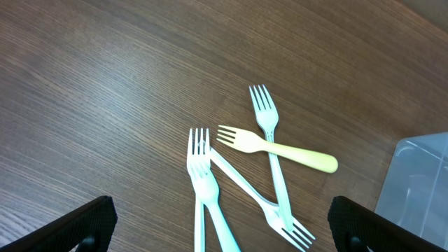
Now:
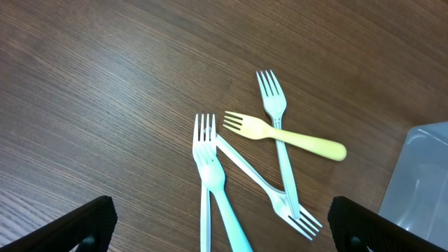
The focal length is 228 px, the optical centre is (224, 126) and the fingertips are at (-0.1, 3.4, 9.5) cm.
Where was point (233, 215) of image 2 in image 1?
[227, 228]
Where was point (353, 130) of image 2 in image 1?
[344, 142]
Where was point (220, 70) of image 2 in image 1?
[214, 85]
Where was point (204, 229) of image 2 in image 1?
[198, 242]
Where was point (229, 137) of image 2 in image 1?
[222, 150]
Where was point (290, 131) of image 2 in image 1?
[283, 144]
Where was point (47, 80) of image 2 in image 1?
[43, 95]
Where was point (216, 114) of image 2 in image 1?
[210, 128]
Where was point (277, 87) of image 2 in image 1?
[269, 102]
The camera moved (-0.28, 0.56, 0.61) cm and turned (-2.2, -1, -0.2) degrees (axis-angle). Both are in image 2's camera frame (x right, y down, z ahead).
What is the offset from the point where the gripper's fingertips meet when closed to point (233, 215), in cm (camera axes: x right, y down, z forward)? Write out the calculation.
In image 1: (227, 228)
Lens distortion: small
With the camera's turn undone = (227, 228) rotated by (2.2, 1, 0.2) degrees = (231, 218)
Disparity in y = 218 − 215 = 3 px, too small to triangulate
Depth ≈ 25.1 cm
Right of the camera = (x − centre x) × depth ÷ focal length = (233 − 224) × 25.1 ÷ 228 = 1.0 cm
Down from the camera = (y − centre y) × depth ÷ focal length = (215 − 126) × 25.1 ÷ 228 = 9.8 cm
From the fingertips = (right, down, depth) − fingertips = (1.0, 9.8, 25.1) − (-0.1, 3.4, 9.5) = (1.1, 6.4, 15.6) cm
Would the fingertips close on that exact spot? no
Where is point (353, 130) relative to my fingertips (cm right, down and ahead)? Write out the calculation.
In image 1: (344, 142)
Lens distortion: small
With the camera's turn undone = (344, 142) rotated by (2.2, 1, 0.2) degrees = (349, 134)
Disparity in x = 349 − 353 = -4 px, too small to triangulate
Depth ≈ 29.0 cm
Right of the camera ≈ 16.6 cm
Down from the camera ≈ 0.5 cm
From the fingertips = (right, down, depth) − fingertips = (16.6, 0.5, 29.0) − (-0.1, 3.4, 9.5) = (16.7, -2.9, 19.5) cm
Would the fingertips close on that exact spot? no
